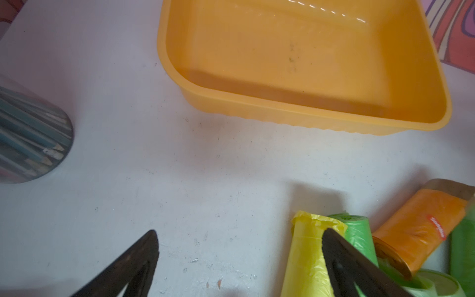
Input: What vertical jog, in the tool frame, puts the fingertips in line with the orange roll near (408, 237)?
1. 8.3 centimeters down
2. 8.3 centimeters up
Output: 1
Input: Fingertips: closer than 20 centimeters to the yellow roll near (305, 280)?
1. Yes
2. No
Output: 1
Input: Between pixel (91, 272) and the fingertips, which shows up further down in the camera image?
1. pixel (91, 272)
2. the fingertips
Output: 1
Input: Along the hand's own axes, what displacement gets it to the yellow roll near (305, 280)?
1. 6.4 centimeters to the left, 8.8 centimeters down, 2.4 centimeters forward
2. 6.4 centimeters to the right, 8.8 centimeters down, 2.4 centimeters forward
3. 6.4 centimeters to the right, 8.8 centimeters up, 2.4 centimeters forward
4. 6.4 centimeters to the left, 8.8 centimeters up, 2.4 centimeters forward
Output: 2
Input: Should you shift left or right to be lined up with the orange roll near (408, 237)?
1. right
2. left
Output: 1
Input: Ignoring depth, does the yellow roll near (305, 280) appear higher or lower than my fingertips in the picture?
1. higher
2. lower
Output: 2
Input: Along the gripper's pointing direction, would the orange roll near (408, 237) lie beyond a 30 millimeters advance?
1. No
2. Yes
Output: 2
